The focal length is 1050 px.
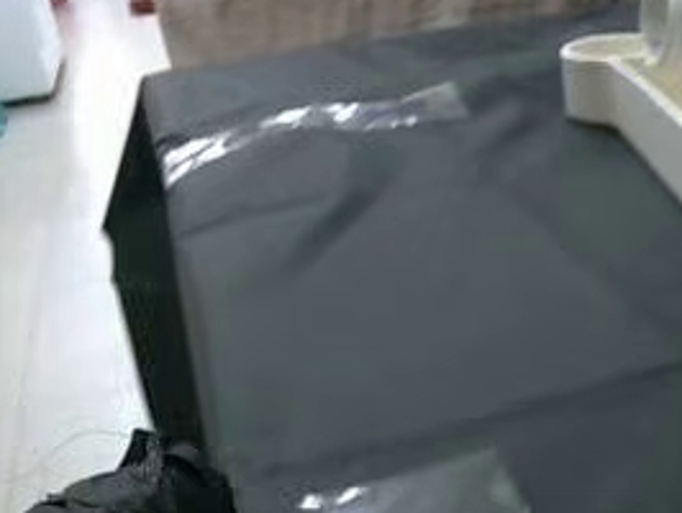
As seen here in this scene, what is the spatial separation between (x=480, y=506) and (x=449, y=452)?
0.027 metres

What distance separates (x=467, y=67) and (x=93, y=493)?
1.922ft

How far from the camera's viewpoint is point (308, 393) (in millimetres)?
332

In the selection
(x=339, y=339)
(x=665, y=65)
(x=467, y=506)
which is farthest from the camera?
(x=665, y=65)

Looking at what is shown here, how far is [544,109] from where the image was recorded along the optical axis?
566 mm

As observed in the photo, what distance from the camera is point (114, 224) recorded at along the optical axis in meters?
0.869

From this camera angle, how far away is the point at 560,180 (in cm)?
47.0

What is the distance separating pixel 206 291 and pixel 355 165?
0.132 m

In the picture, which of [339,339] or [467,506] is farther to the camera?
[339,339]

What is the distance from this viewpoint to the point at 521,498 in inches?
10.44

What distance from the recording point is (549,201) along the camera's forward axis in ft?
1.474

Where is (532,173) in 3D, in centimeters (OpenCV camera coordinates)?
(8.7, -3.8, 48.1)

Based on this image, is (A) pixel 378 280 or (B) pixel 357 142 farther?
(B) pixel 357 142

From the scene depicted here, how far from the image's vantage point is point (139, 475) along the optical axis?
3.90 inches

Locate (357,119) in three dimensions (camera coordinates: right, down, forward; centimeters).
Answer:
(1.0, -7.3, 59.0)

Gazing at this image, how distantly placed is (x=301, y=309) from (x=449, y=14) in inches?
36.98

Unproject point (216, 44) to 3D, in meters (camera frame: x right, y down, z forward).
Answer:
(-0.136, -0.234, 1.251)

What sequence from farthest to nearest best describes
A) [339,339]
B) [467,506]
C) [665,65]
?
[665,65] > [339,339] > [467,506]

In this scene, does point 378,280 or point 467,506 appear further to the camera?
point 378,280

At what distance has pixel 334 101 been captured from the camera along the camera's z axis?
0.634 m

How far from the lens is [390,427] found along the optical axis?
30.7 centimetres

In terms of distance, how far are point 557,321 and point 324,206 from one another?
0.517 ft
